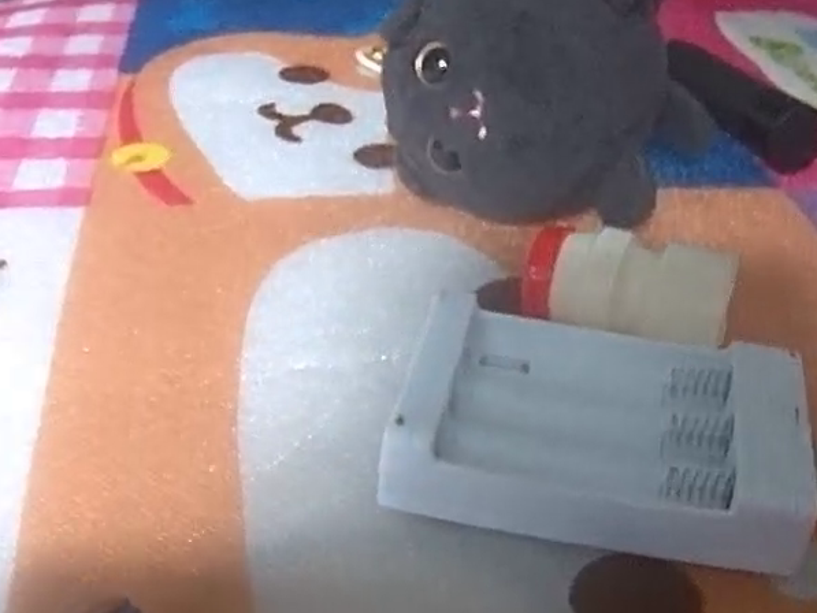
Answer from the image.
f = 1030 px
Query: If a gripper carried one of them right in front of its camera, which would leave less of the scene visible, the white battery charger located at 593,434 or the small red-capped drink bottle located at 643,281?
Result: the white battery charger
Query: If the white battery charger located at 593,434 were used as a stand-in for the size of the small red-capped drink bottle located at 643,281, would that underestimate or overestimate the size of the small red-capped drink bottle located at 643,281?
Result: overestimate
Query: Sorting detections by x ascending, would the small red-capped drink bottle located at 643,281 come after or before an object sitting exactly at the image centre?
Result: after
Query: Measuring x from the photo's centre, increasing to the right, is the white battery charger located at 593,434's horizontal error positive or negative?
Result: positive
